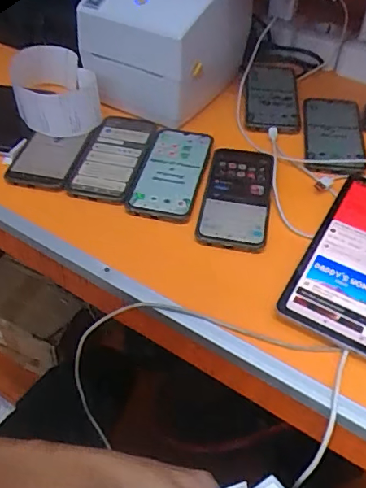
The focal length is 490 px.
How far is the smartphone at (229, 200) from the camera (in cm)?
59.2
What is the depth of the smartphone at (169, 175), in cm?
62.4
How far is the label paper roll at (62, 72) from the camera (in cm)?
70.5
